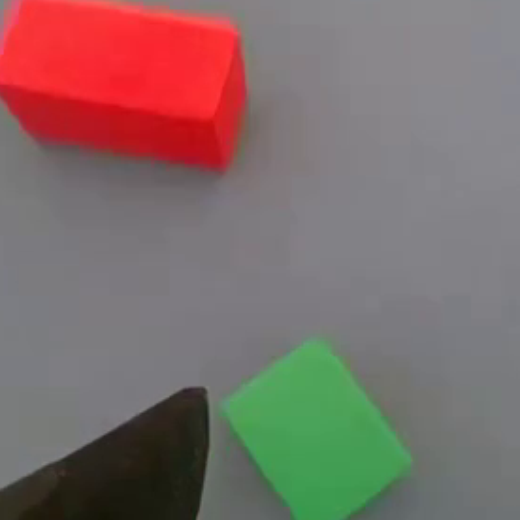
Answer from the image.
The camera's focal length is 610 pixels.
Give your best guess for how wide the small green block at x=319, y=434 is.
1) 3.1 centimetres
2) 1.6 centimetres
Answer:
1
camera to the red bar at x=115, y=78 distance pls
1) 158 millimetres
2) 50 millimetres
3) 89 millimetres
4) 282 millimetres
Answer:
1
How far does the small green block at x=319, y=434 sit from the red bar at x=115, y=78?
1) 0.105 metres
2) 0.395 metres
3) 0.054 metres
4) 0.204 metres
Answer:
1
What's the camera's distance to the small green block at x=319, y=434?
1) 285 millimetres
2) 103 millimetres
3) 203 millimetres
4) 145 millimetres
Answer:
4
